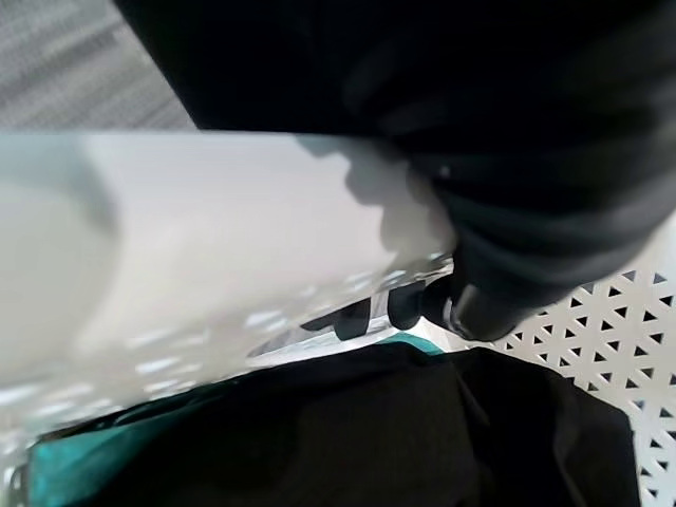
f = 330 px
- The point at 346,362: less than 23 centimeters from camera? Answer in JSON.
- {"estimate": true}
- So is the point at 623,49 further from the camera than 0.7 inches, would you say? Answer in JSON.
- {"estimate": true}
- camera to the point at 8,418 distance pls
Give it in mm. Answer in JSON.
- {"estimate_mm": 65}
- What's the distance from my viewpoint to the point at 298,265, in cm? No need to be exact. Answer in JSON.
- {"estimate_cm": 7}
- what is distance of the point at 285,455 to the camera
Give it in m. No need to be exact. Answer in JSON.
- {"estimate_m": 0.11}
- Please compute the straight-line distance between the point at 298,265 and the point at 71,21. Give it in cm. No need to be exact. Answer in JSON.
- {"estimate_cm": 84}
